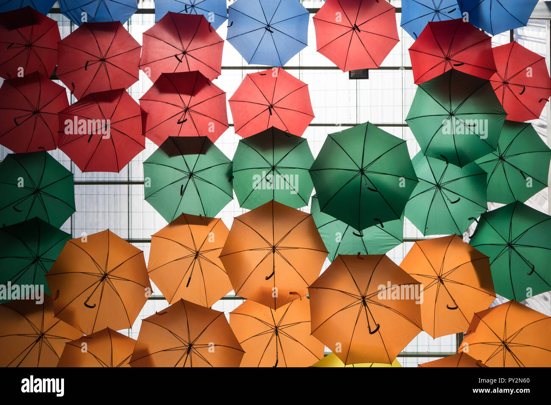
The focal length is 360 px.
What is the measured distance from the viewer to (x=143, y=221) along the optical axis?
815 centimetres

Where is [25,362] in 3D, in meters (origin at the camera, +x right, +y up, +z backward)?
(-4.45, -2.84, -6.45)

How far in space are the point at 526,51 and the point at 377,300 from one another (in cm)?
592

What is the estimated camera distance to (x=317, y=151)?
7.90 meters

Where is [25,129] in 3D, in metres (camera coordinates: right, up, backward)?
(-4.81, 1.41, -6.99)

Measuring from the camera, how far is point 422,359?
8.30 m

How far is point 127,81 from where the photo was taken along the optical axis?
7.21 metres

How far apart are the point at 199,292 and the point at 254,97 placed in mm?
3849

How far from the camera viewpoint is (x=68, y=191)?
23.2ft

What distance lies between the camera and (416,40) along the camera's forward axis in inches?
284

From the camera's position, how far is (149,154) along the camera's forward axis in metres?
8.04

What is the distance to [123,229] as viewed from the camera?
26.6 feet

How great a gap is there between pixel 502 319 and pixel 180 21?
27.1ft

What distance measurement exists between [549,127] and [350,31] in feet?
16.2

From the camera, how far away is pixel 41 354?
21.5ft

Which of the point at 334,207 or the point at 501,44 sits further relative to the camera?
the point at 501,44

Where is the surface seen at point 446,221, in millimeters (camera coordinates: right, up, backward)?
(3242, -365, -6867)

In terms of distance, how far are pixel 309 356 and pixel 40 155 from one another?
632 centimetres

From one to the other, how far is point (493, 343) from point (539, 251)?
192cm
